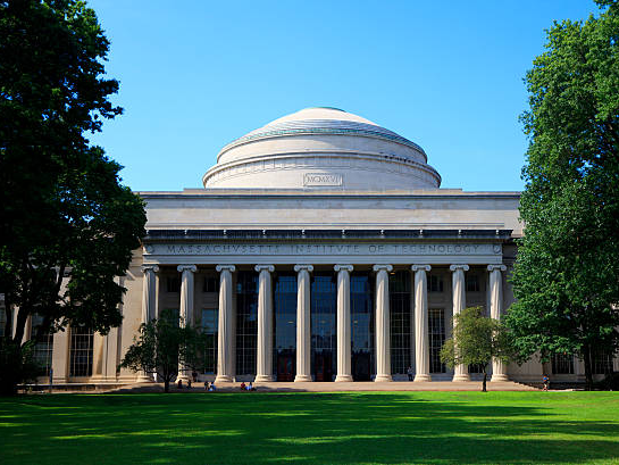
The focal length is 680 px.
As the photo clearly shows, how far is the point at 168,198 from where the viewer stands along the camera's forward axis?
2599 inches

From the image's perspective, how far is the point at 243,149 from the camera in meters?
79.4

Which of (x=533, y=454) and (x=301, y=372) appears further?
(x=301, y=372)

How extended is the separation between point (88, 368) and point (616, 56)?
51.7 m

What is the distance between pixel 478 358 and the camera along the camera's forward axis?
4967 cm

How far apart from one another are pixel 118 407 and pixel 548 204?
23.1 metres

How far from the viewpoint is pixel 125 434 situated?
17848mm

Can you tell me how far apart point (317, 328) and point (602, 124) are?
36.7 metres

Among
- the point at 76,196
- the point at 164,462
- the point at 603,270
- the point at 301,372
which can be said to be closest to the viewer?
the point at 164,462

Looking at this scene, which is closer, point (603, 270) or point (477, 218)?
point (603, 270)

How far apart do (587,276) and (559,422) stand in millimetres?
12916

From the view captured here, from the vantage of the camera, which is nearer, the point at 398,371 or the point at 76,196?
the point at 76,196

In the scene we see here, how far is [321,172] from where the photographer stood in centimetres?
7411

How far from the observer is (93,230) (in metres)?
42.9

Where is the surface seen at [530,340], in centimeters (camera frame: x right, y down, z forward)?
(1624, 791, 4939)

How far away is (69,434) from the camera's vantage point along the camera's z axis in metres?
18.0

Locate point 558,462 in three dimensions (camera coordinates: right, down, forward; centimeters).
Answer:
(464, 428, 1254)

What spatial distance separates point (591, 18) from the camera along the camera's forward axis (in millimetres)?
34400

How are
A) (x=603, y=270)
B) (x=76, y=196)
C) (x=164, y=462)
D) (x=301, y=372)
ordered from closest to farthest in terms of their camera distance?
(x=164, y=462)
(x=603, y=270)
(x=76, y=196)
(x=301, y=372)

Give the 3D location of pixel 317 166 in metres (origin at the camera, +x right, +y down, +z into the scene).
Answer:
(0.88, -7.24, 74.56)

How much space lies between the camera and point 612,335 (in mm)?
49754

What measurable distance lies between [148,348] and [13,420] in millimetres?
26725

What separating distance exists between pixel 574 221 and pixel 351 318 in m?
34.5
